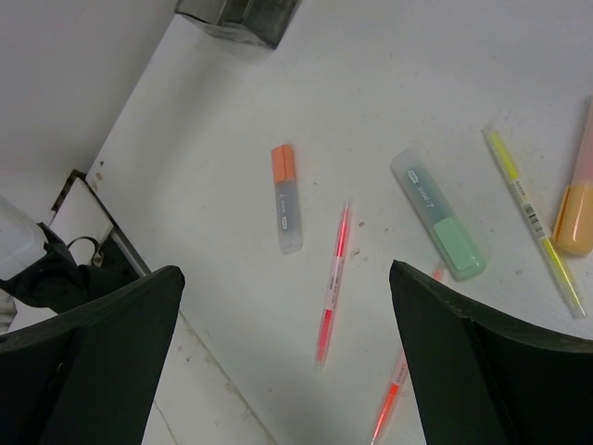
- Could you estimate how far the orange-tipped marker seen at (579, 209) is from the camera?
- 23.0 centimetres
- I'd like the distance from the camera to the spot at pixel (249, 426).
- 34.6 centimetres
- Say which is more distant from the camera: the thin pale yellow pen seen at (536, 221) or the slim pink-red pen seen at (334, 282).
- The slim pink-red pen
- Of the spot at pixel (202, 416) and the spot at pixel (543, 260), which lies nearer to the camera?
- The spot at pixel (543, 260)
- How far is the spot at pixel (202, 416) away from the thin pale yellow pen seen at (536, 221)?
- 35.8 centimetres
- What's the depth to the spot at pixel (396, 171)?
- 31.9 centimetres
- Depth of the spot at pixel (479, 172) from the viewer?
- 28.6 centimetres
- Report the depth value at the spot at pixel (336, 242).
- 34.2 centimetres
